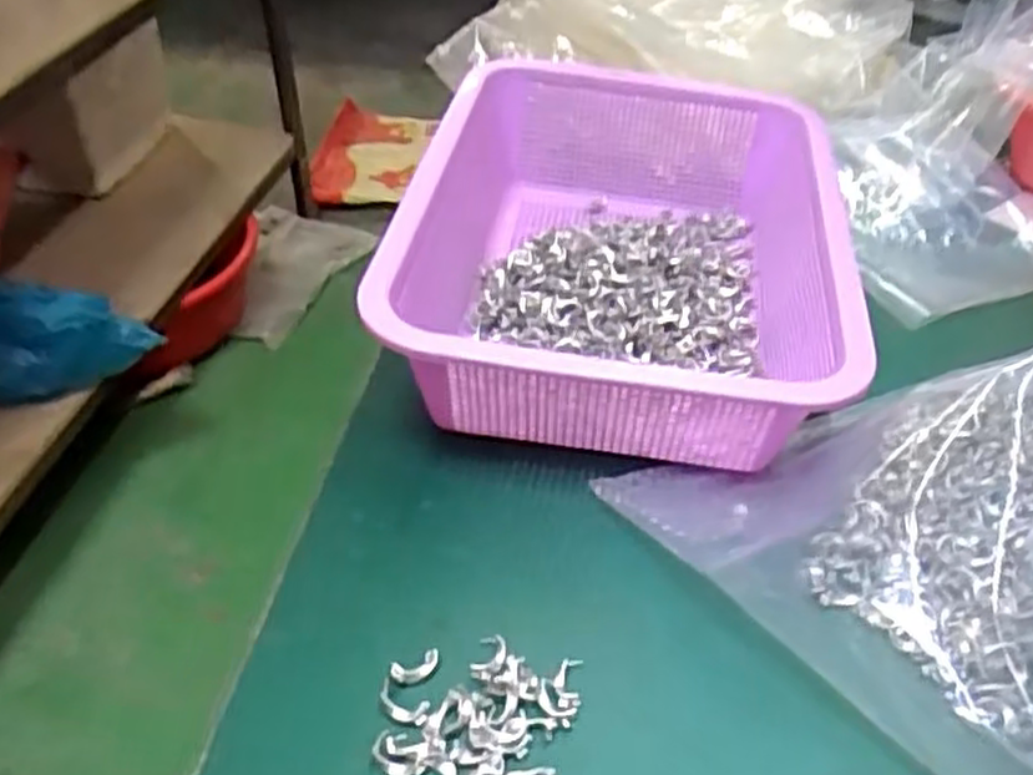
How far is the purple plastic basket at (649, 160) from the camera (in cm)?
51.3
